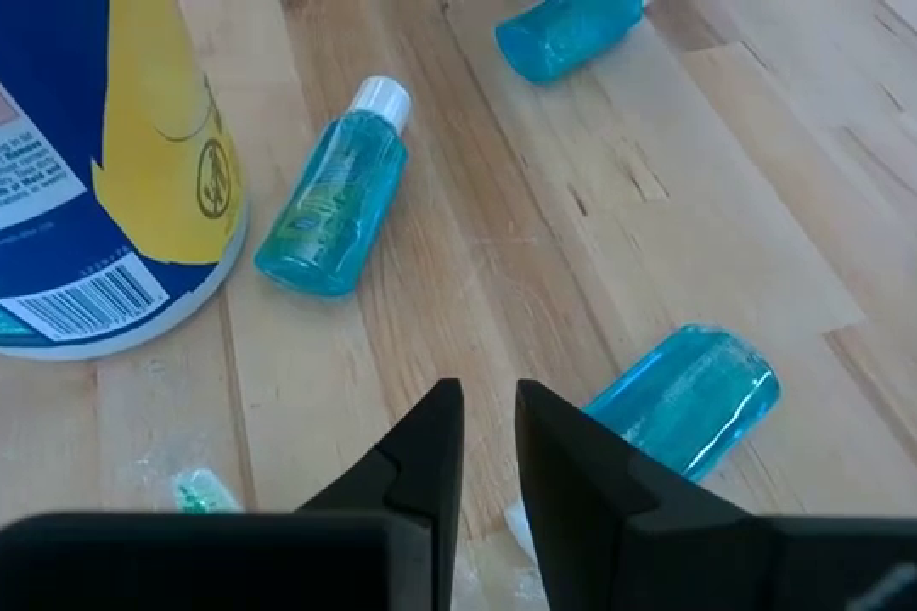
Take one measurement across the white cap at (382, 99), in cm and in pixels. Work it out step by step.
Real span ≈ 2.2 cm
Edge pixels: (359, 88), (409, 112)
Span in pixels = √((409 - 359)² + (112 - 88)²) = 55 px
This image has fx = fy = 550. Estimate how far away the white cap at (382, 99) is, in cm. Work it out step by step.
Distance = focal length × real span / span in pixels = 550 × 2.2 / 55 = 22.0 cm
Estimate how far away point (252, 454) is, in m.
0.167
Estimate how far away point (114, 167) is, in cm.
12.9
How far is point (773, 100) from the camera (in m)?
0.250
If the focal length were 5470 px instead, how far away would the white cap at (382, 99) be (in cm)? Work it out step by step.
Distance = focal length × real span / span in pixels = 5470 × 2.2 / 55 = 218.8 cm
